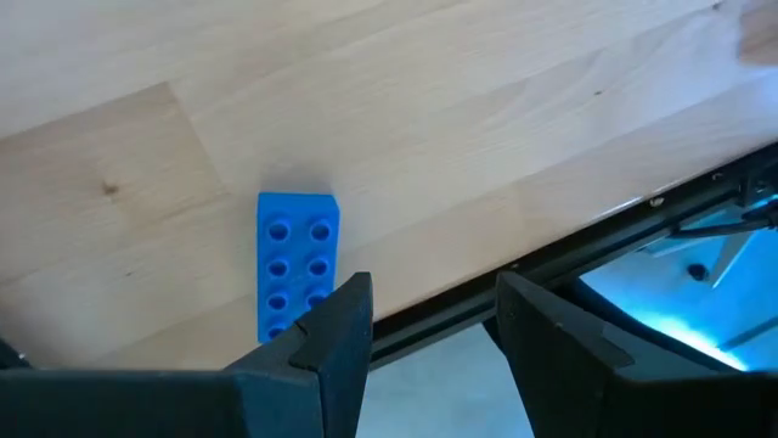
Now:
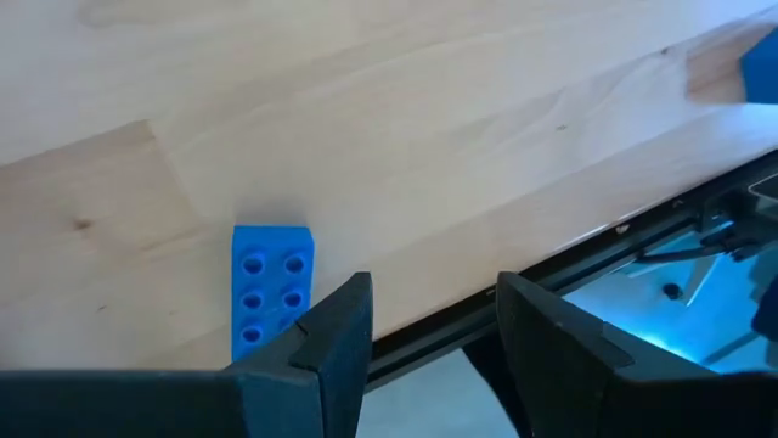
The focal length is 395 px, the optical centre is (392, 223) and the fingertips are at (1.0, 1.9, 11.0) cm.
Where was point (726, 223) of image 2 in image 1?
[771, 196]
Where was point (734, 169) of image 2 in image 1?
out of view
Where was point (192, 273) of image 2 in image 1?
[218, 239]
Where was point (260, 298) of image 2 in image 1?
[286, 265]
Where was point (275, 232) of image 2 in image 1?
[299, 200]
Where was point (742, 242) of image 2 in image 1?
out of view
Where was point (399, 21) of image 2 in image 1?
out of view
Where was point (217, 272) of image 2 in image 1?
[243, 238]
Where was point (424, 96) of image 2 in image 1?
[451, 59]
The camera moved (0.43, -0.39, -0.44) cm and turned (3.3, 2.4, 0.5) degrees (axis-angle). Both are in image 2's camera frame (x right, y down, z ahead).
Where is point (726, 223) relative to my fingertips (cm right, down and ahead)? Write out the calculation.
In image 1: (771, 196)
Lens distortion: small
Without the rotation = (771, 196) rotated by (-3.3, -2.4, -0.5) degrees = (739, 216)
Shift in x = 739 − 726 = 13 px
Pixels from centre = 739 − 392 = 347 px
Depth = (focal length × move right − pixels from centre × move ahead) ÷ shift = (395 × 0.43 − 347 × (-0.44)) ÷ 13 = (169.85 − (-152.68)) ÷ 13 = 322.53 ÷ 13 = 24.8 cm
Right of the camera ≈ 21.3 cm
Down from the camera ≈ 0.0 cm
Offset = (right, down, depth) − fingertips = (21.3, 0.0, 24.8) − (1.0, 1.9, 11.0) = (20.3, -1.9, 13.8) cm
Between the fingers? no
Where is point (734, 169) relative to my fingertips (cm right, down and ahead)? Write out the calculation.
In image 1: out of view, so can't triangulate
Depth ≈ 25.6 cm
Right of the camera ≈ 22.5 cm
Down from the camera ≈ -3.5 cm
Offset = (right, down, depth) − fingertips = (22.5, -3.5, 25.6) − (1.0, 1.9, 11.0) = (21.5, -5.4, 14.6) cm
Between the fingers? no
